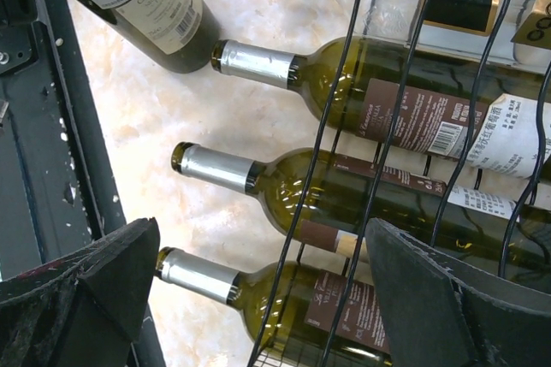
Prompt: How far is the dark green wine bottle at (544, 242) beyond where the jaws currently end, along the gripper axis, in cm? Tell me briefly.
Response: Still 4.0 centimetres.

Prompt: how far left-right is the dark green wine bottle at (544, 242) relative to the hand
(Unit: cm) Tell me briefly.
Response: Roughly 18.4 centimetres to the right.

